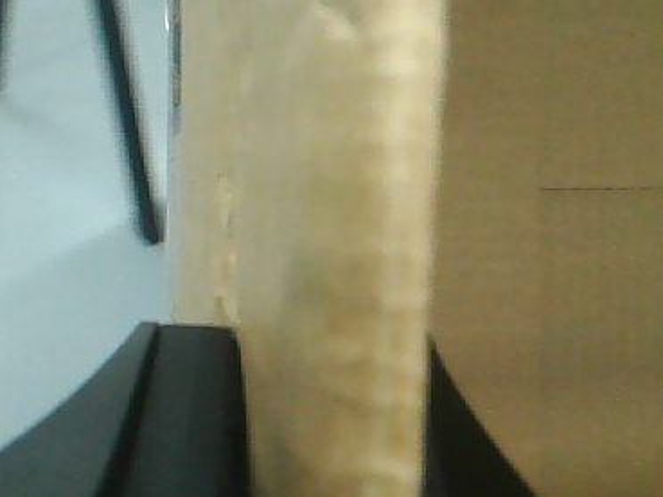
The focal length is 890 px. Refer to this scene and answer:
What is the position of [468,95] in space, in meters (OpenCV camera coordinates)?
(0.052, -0.058, 0.339)

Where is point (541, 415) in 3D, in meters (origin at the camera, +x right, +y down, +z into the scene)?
(0.079, 0.063, 0.349)

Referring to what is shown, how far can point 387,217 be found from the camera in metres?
0.074

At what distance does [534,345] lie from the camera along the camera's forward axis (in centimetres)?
34.8

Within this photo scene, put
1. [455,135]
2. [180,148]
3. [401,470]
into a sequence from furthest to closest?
[455,135], [180,148], [401,470]

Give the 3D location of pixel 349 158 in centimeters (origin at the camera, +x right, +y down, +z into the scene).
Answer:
(0.2, -0.8, 7.6)

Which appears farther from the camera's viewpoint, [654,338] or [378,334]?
[654,338]

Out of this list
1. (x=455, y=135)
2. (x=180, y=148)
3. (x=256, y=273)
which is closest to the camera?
(x=256, y=273)

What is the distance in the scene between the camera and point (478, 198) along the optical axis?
0.343m

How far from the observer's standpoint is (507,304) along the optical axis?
1.135 ft

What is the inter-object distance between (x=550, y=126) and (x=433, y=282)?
77mm

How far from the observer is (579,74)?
0.347 m

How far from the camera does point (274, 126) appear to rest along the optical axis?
0.320ft

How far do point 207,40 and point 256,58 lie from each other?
0.169 feet

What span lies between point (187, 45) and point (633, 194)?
0.219 m

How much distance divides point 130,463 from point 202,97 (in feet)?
0.304

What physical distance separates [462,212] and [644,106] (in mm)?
84

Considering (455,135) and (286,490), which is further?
(455,135)

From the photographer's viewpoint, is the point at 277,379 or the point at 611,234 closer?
the point at 277,379

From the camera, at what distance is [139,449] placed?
0.287ft

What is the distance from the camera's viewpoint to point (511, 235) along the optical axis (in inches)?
13.65

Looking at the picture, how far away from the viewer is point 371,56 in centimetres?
7.5
